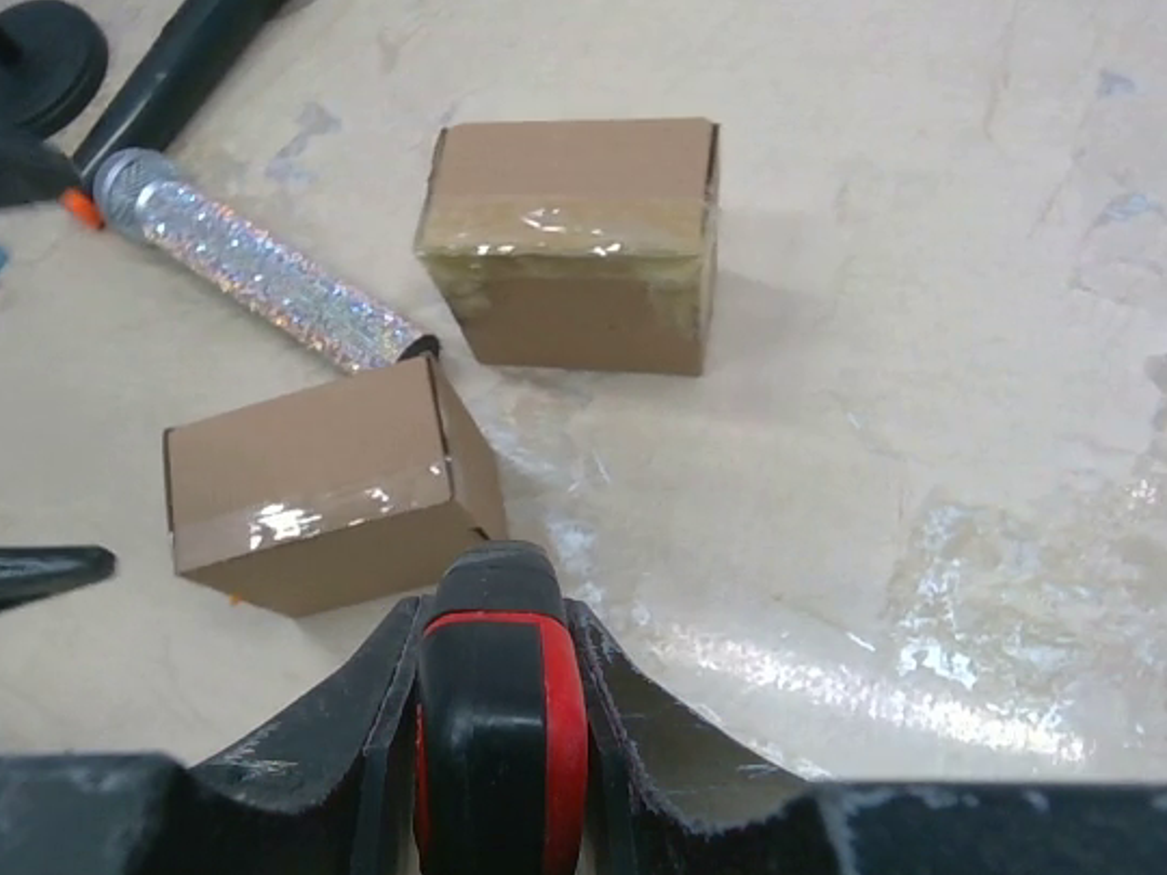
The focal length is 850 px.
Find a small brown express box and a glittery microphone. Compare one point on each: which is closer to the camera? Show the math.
Small brown express box: at (567, 230), depth: about 32.0 cm
Glittery microphone: at (145, 197), depth: about 45.5 cm
Compare the depths: 32.0 < 45.5
Closer to the camera: small brown express box
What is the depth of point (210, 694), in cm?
40.4
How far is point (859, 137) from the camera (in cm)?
42.2
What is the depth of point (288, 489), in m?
0.312
